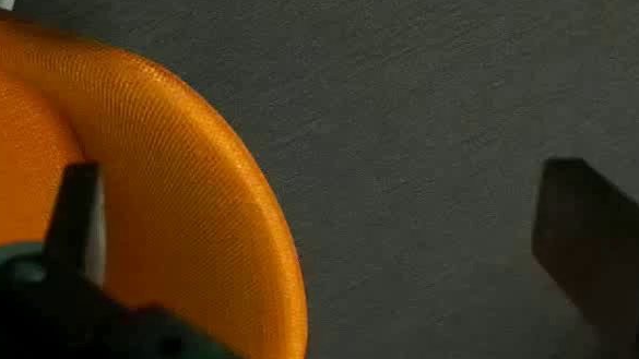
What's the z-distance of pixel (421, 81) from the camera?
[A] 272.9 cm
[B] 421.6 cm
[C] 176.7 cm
C
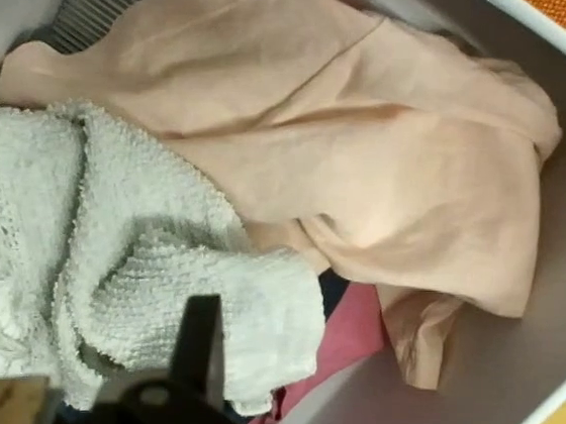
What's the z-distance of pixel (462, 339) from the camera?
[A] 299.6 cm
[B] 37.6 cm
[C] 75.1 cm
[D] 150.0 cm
B
